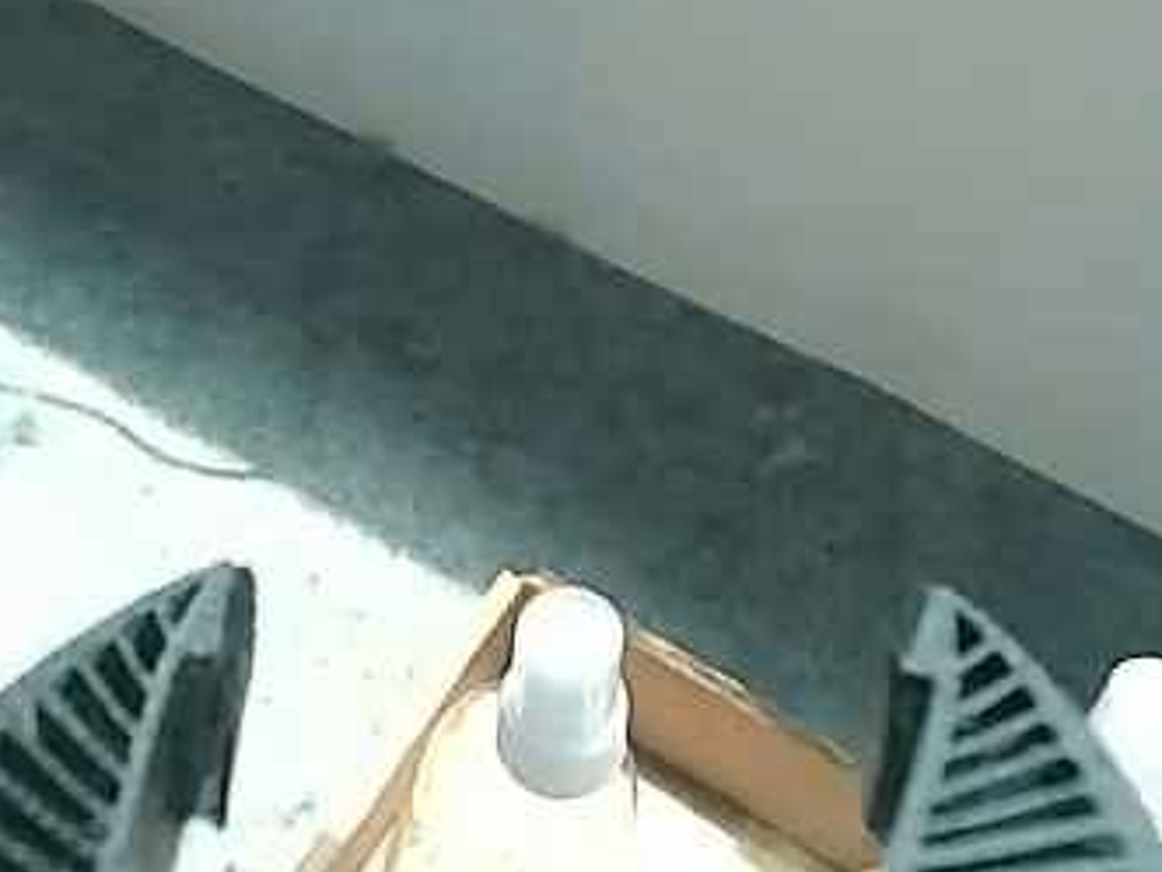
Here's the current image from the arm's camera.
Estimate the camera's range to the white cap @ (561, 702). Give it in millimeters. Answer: 250 mm or so.
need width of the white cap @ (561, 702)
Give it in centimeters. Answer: Roughly 2.0 cm.
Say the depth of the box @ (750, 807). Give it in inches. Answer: Depth: 14.9 in.
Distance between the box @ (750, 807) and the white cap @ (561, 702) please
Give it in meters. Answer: About 0.153 m apart.
